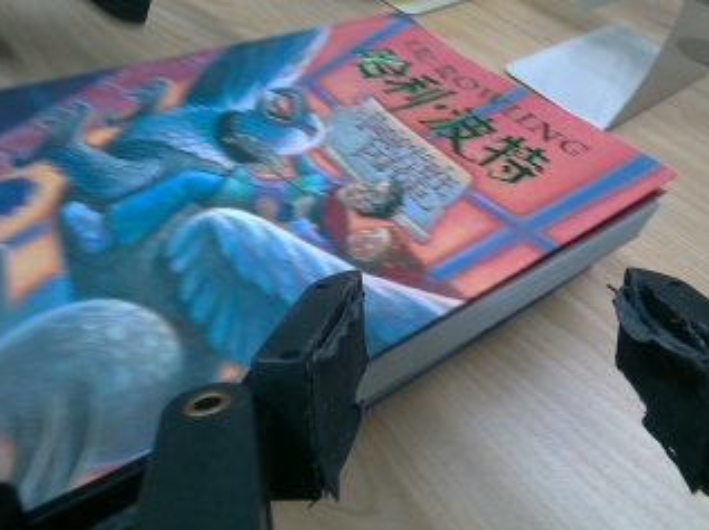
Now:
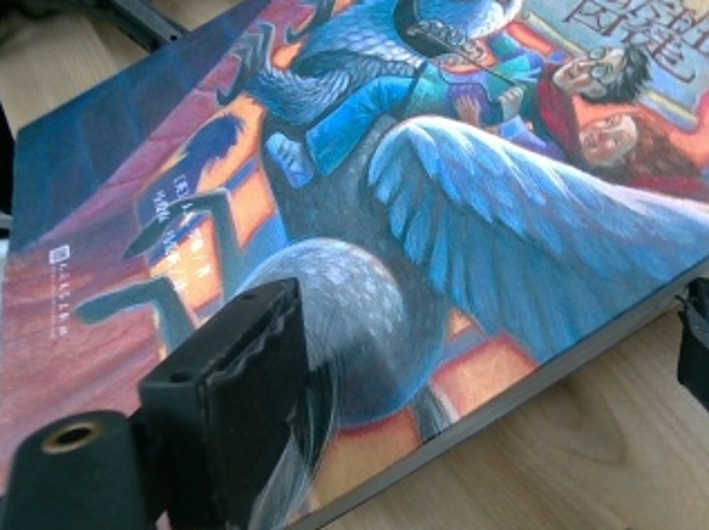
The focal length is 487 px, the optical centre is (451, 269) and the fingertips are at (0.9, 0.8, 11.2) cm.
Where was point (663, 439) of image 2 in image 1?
[406, 489]
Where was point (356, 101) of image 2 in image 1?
[165, 187]
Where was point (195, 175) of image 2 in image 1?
out of view
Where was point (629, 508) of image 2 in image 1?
out of view
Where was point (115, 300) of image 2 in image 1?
out of view
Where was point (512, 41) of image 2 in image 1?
[311, 162]
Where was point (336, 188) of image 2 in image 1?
[132, 257]
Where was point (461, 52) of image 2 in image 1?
[269, 164]
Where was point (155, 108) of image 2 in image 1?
out of view
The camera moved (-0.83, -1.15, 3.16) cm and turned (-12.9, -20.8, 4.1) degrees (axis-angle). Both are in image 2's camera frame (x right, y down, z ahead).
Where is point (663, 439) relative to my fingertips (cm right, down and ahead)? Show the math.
In image 1: (406, 489)
Lens distortion: small
With the camera's turn undone = (406, 489) rotated by (12.9, 20.8, -4.1) degrees = (595, 368)
Shift in y = 368 - 439 = -71 px
Pixels from centre = 368 - 269 = 99 px
Depth = (focal length · move down - pixels from centre · move ahead) / shift = (487 · (-1.15) - 99 · 3.16) / (-71) = (-560.05 - 312.84) / (-71) = -872.89 / (-71) = 12.3 cm
Right of the camera = (x - centre x) · depth / focal length = (663 - 451) · 12.3 / 487 = 5.4 cm
Down from the camera = (y - centre y) · depth / focal length = (439 - 269) · 12.3 / 487 = 4.3 cm
Offset = (right, down, depth) - fingertips = (5.4, 4.3, 12.3) - (0.9, 0.8, 11.2) = (4.5, 3.5, 1.1) cm
Would the fingertips close on that exact spot? no
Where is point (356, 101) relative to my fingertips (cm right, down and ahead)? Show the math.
In image 1: (165, 187)
Lens distortion: small
With the camera's turn undone = (165, 187) rotated by (12.9, 20.8, -4.1) degrees = (351, 100)
Shift in x = 351 - 356 = -5 px, too small to triangulate
Depth by eye ≈ 13.3 cm
Right of the camera = (x - centre x) · depth / focal length = (356 - 451) · 13.3 / 487 = -2.6 cm
Down from the camera = (y - centre y) · depth / focal length = (101 - 269) · 13.3 / 487 = -4.6 cm
Offset = (right, down, depth) - fingertips = (-2.6, -4.6, 13.3) - (0.9, 0.8, 11.2) = (-3.5, -5.4, 2.1) cm
Would the fingertips close on that exact spot? no
